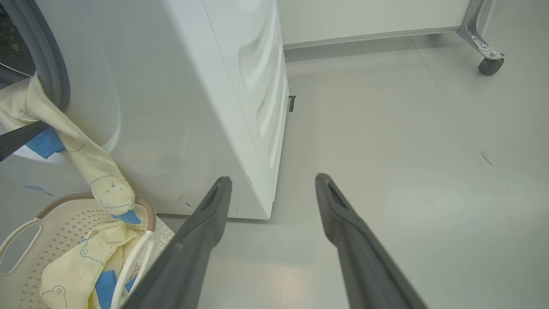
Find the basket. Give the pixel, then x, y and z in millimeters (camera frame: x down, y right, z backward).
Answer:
(56, 232), at (166, -461, -411)

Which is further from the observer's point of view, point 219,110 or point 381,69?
point 381,69

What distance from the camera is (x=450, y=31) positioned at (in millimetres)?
684

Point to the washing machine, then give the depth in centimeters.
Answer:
(180, 107), 21.1 centimeters

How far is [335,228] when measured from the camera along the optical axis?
0.260 ft

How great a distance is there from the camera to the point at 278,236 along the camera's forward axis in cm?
42.4

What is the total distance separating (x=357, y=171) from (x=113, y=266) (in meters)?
0.559

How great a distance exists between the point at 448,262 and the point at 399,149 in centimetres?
25.6

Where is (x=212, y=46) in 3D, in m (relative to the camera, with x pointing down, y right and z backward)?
(-0.101, -0.060, -0.197)

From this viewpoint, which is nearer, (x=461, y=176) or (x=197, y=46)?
(x=197, y=46)

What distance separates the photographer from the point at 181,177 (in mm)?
325

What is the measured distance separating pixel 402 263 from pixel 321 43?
0.683m

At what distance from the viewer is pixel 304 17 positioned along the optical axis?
659 millimetres

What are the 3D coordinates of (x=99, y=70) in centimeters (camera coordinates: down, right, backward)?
(-8.3, -17.6, -20.1)

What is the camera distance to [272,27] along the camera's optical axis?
1.478 feet

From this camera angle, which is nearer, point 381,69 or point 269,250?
point 269,250

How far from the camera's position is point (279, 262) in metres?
0.393

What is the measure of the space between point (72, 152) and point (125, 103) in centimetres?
14.9

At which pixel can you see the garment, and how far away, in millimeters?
(86,163), 288 millimeters

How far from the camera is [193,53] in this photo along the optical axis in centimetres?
17.0

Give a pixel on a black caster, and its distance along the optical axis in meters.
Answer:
(489,64), 0.595 meters
